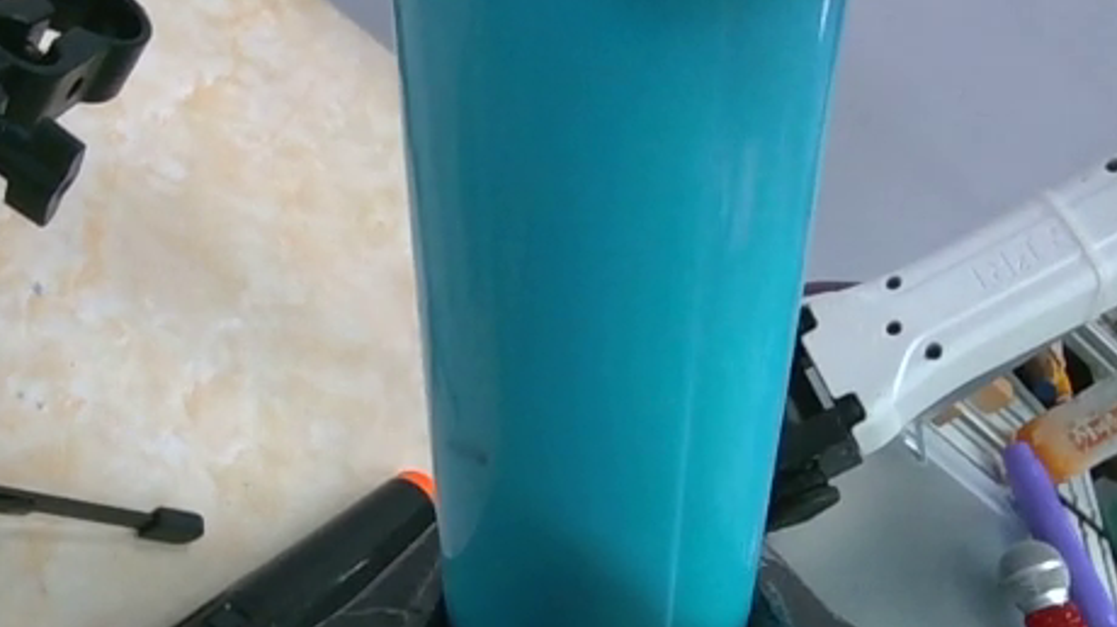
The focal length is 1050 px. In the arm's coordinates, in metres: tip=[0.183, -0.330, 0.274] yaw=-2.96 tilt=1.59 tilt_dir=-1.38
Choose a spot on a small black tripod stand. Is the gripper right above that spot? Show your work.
Small black tripod stand: pixel (47, 40)
Where the gripper would land: (590, 551)
Offset right in the image ≈ -0.102 m
Offset up in the image ≈ 0.138 m
Image right, in the arm's axes = (cos(yaw), sin(yaw)) = (cos(-2.96), sin(-2.96)) = (-0.984, -0.181)
Image up, in the arm's axes = (-sin(yaw), cos(yaw)) = (0.181, -0.984)
Move = offset right × image right + offset up × image up = -0.102 × (-0.984, -0.181) + 0.138 × (0.181, -0.984) = (0.125, -0.117) m
New position = tip + move = (0.183, -0.330) + (0.125, -0.117) = (0.308, -0.447) m
Distance to move = √(0.125² + (-0.117)²) = 0.171 m
Lined up (within 0.02 m)? 0.171 ≥ 0.02, so no
